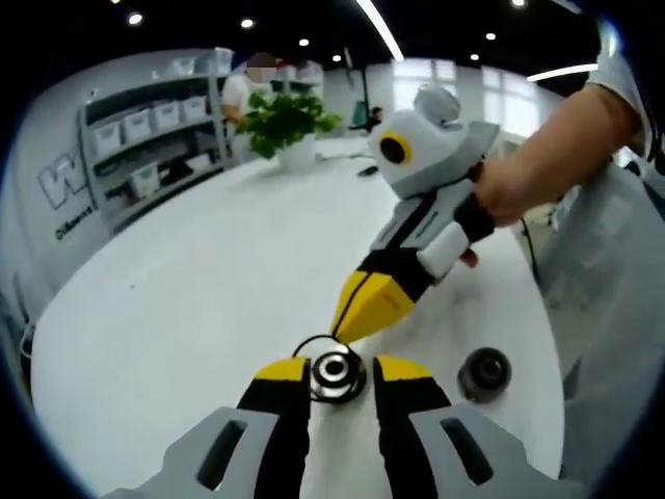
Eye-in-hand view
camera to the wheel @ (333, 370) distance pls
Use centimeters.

13.5 centimeters

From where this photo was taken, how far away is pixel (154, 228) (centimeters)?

49.0 centimeters

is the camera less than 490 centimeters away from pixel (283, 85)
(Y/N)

Y

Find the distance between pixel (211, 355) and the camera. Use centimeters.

16.7 centimeters

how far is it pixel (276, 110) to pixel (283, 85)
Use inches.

119.2 inches

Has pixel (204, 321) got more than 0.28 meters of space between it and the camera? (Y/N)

N

